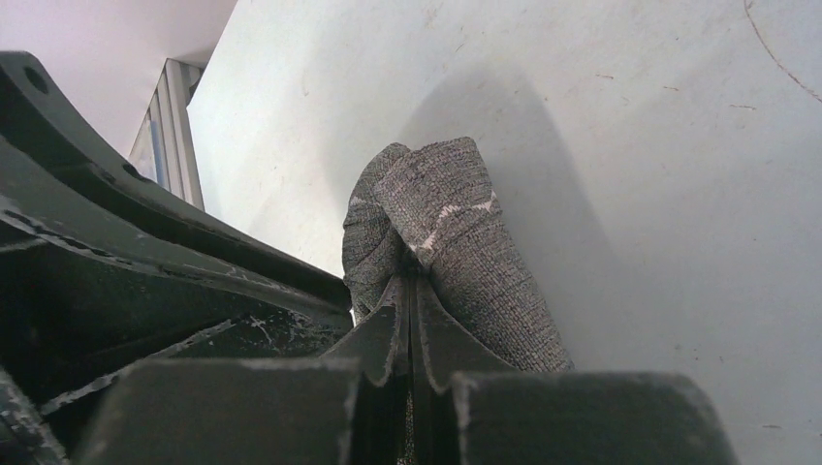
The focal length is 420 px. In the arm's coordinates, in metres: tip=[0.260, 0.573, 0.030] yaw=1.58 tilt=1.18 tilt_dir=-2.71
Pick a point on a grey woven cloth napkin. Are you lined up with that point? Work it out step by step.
Grey woven cloth napkin: pixel (424, 205)
Where the gripper would land if lowered vertically: (410, 280)
Offset right in the picture ~ 0.030 m
Offset up in the picture ~ 0.021 m
Picture right, in the arm's axes = (cos(yaw), sin(yaw)) = (cos(1.58), sin(1.58)) = (-0.009, 1.000)
Picture up, in the arm's axes = (-sin(yaw), cos(yaw)) = (-1.000, -0.009)
Move = offset right * picture right + offset up * picture up = 0.030 * (-0.009, 1.000) + 0.021 * (-1.000, -0.009) = (-0.021, 0.030) m
Goal = tip + move = (0.260, 0.573) + (-0.021, 0.030) = (0.239, 0.603) m
Length of the move = sqrt((-0.021)**2 + 0.030**2) = 0.037 m
Lined up (within 0.02 m)? 0.037 >= 0.02, so no
